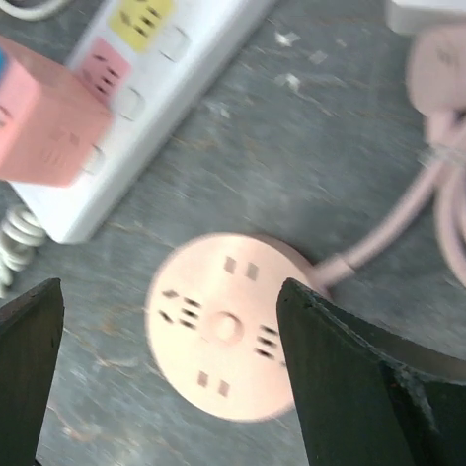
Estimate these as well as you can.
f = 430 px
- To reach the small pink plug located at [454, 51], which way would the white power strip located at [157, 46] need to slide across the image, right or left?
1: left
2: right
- 2
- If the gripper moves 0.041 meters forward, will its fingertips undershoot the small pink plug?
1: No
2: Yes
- 2
